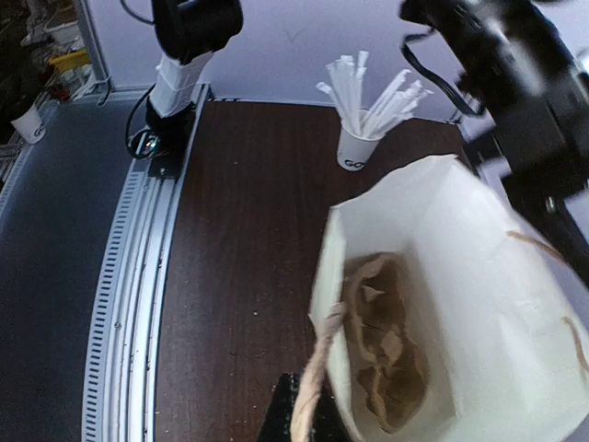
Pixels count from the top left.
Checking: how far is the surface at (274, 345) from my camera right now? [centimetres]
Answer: 46.2 centimetres
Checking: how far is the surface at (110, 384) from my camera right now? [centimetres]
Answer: 38.7 centimetres
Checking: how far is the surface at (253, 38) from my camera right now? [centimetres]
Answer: 63.1 centimetres
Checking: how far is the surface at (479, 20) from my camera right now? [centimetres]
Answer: 13.4 centimetres
